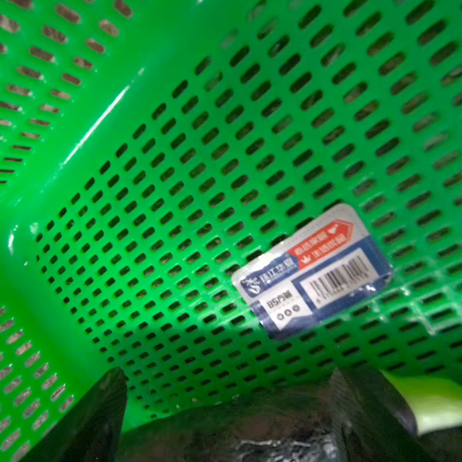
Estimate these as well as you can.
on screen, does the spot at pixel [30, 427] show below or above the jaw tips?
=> Below.
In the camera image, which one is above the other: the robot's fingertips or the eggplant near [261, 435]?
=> The robot's fingertips.
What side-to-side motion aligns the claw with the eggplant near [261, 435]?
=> Right by 14 mm.
